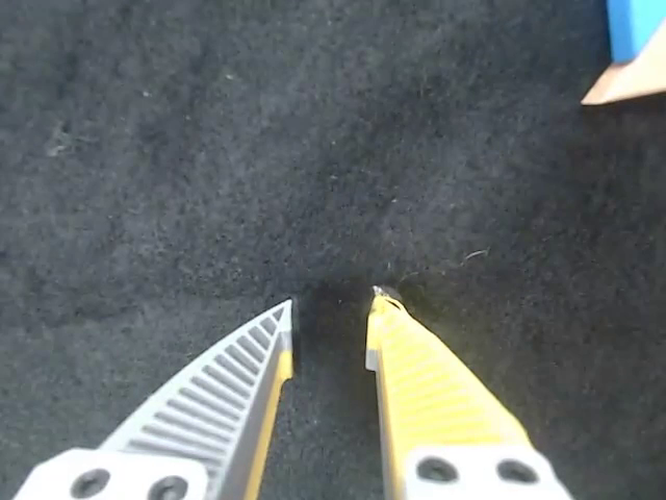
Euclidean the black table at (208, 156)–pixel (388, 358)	0.064 m
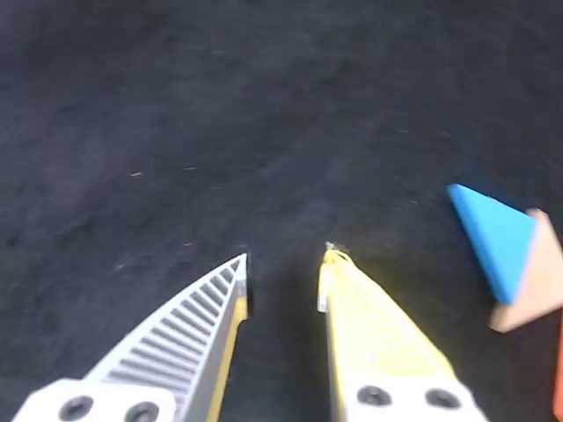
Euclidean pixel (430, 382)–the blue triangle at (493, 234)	0.097 m
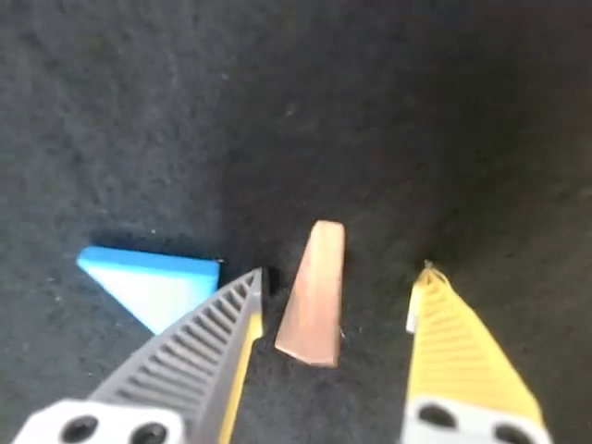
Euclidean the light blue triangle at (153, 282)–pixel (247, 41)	0.062 m
